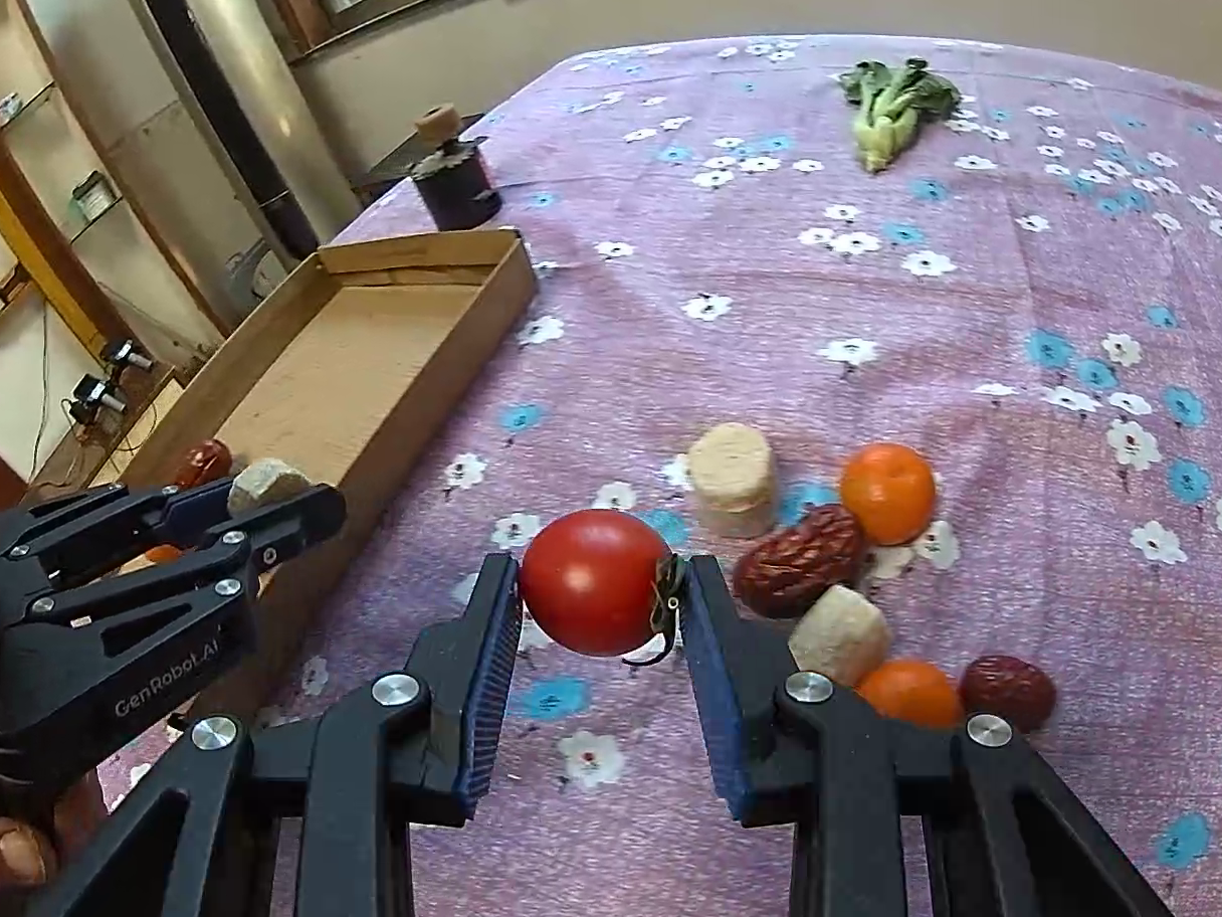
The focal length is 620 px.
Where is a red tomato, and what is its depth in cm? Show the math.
Location: (588, 571)
Edges: (574, 650), (605, 510)
Span in pixels = √((605 - 574)² + (650 - 510)²) = 143 px
True span ≈ 2.7 cm
Depth = focal length · true span / span in pixels = 620 · 2.7 / 143 = 11.7 cm
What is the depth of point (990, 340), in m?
0.23
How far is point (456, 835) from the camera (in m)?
0.17
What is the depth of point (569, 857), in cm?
15.3
